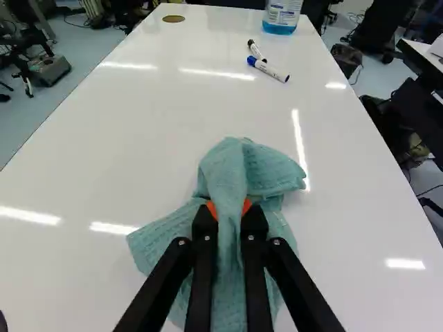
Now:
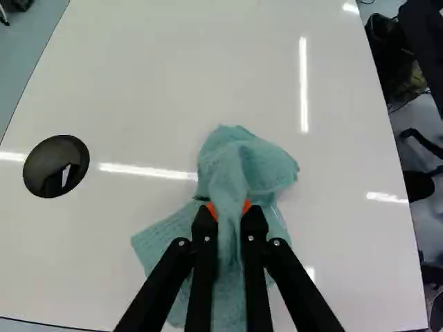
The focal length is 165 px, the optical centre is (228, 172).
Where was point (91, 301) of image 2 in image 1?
out of view
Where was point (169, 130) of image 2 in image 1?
hidden
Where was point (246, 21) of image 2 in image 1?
[248, 131]
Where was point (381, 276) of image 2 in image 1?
out of view
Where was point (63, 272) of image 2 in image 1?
out of view
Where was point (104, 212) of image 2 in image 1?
out of view
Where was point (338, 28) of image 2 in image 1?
[351, 134]
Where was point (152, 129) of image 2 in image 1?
[107, 302]
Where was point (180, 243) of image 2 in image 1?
on the gripper
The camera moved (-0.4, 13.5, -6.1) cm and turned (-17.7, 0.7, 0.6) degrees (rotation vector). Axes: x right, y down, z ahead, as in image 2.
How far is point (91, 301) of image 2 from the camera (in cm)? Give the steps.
Same point in image 1: out of view, so can't triangulate
Estimated depth ≈ 18.1 cm
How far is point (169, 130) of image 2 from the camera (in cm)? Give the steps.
Same point in image 1: hidden, so can't triangulate
Estimated depth ≈ 24.3 cm
